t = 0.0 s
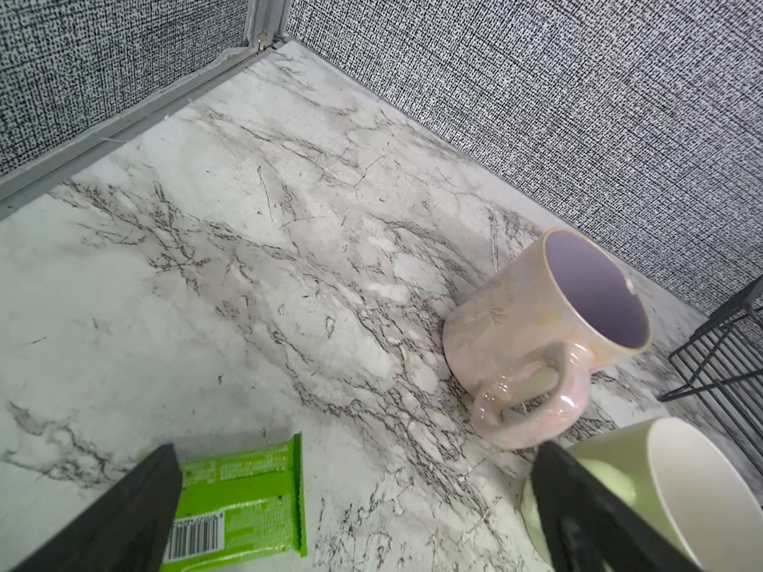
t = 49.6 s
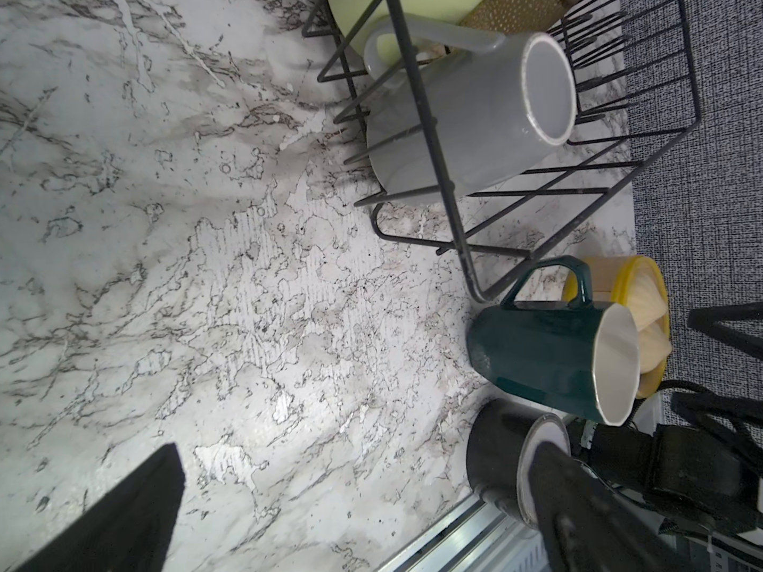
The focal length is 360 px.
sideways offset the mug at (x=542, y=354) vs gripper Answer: Right: 145 millimetres.
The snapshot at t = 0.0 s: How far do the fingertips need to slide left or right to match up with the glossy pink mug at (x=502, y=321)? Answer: Right: 103 millimetres.
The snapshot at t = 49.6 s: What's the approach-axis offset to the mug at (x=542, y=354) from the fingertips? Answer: About 148 millimetres.
